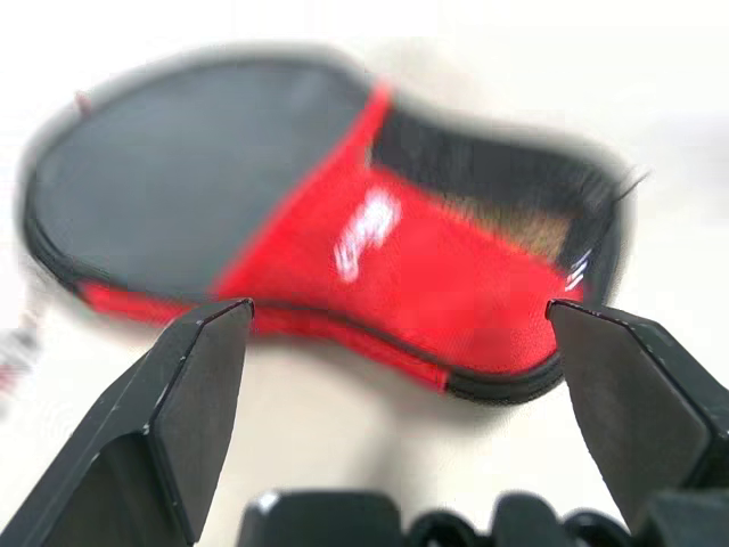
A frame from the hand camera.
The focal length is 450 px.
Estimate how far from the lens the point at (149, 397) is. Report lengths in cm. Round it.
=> 6cm.
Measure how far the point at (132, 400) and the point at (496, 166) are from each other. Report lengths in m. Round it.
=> 0.18m.
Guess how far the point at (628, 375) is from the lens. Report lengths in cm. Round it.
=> 7cm.
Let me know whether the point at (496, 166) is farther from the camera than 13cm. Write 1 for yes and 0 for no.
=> 1
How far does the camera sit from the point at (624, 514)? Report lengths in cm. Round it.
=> 7cm.
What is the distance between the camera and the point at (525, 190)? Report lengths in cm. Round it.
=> 19cm.
